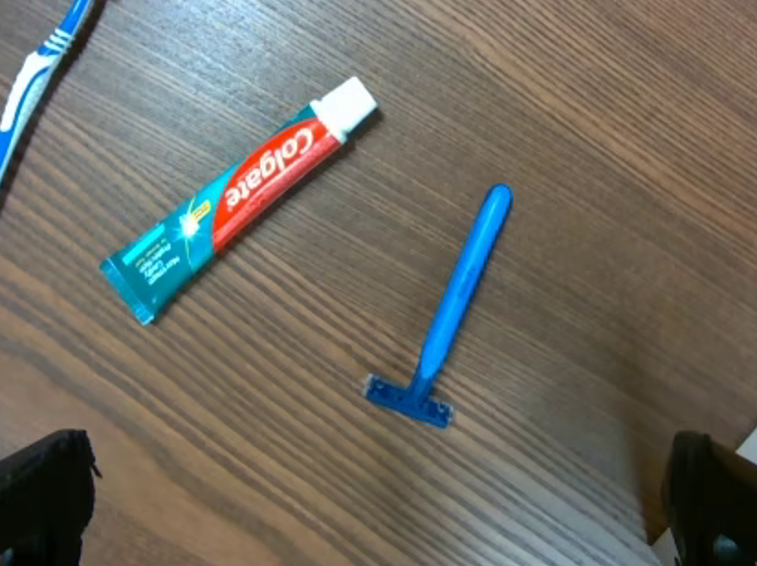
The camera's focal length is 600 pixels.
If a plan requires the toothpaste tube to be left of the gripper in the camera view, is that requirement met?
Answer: Yes.
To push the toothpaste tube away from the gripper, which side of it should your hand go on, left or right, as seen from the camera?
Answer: Right.
